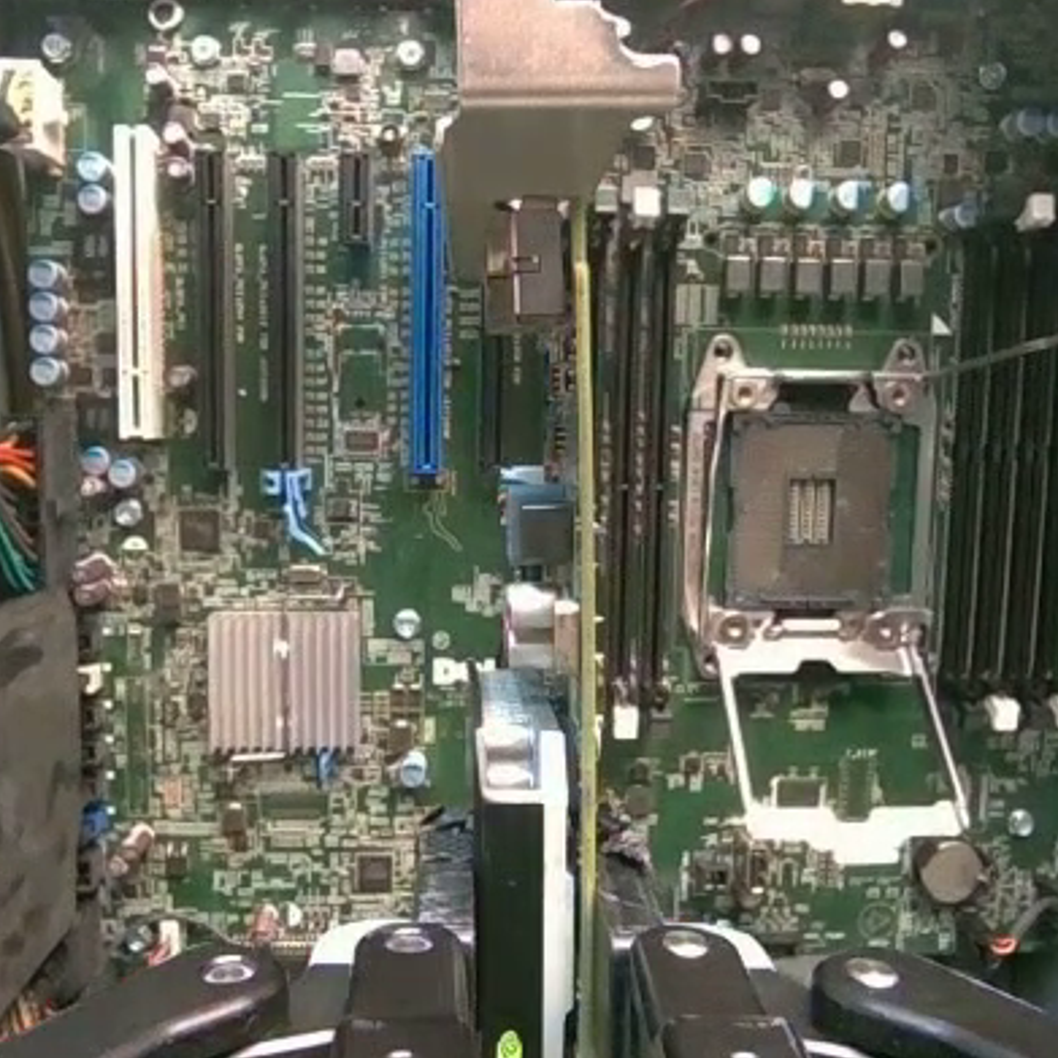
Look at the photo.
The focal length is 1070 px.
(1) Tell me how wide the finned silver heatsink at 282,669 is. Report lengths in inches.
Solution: 1.7 in
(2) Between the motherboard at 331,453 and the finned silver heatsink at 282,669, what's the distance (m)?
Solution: 0.066 m
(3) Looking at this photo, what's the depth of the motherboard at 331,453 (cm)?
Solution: 31.5 cm
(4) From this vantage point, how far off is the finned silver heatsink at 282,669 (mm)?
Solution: 317 mm
